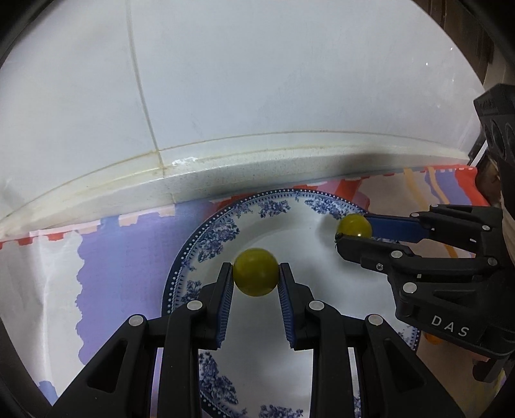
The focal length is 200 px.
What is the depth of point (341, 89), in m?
0.136
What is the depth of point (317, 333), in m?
0.065
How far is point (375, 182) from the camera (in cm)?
21.2
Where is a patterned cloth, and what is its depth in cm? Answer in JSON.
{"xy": [104, 275], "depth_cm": 13.7}
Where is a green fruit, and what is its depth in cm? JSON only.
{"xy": [254, 269], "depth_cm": 10.4}
